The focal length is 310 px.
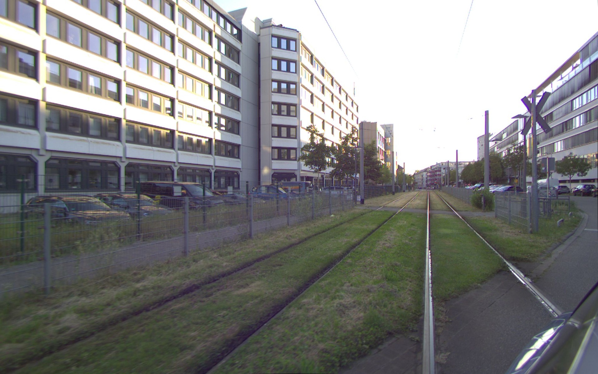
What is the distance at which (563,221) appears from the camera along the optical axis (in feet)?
38.3

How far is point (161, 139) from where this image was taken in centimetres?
3042

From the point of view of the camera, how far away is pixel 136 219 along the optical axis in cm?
1013

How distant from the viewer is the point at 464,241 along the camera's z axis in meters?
7.99

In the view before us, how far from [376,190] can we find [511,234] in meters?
32.0

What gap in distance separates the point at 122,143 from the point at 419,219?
2440 cm

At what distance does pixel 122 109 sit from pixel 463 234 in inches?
1068

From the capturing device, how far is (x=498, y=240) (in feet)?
26.7

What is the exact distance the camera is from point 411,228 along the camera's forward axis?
33.0 feet

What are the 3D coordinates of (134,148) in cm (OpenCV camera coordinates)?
(-1413, -295, 2717)

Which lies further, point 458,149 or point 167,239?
point 458,149

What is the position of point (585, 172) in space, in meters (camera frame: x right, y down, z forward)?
(42.75, -1.61, 45.45)

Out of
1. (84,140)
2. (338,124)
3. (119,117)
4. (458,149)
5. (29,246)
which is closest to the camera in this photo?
(29,246)

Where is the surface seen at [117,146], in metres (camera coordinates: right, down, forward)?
(-14.77, -2.97, 25.72)

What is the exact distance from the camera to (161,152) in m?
29.9

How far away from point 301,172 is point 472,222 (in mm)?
34649

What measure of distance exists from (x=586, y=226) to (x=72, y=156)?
29486 mm

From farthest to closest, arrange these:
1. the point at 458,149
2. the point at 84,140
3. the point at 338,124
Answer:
1. the point at 338,124
2. the point at 458,149
3. the point at 84,140

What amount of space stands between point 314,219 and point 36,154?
19.8 metres

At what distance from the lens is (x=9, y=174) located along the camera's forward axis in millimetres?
19453

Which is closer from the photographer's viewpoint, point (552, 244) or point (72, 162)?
point (552, 244)

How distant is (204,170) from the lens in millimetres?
36162

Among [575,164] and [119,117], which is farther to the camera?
[575,164]
